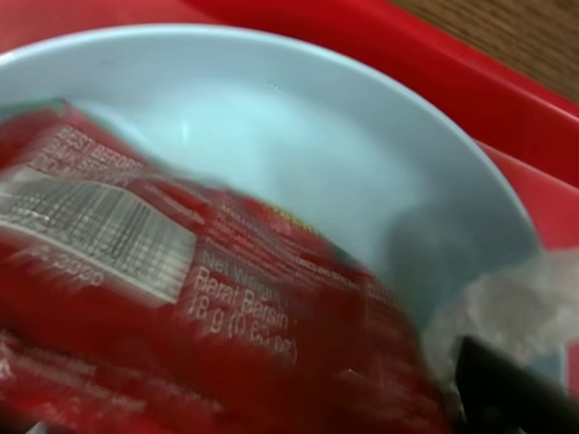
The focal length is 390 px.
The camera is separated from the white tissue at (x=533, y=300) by 9 centimetres.
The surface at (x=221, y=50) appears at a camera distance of 8 centimetres.
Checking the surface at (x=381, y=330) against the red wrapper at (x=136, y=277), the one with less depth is the red wrapper at (x=136, y=277).
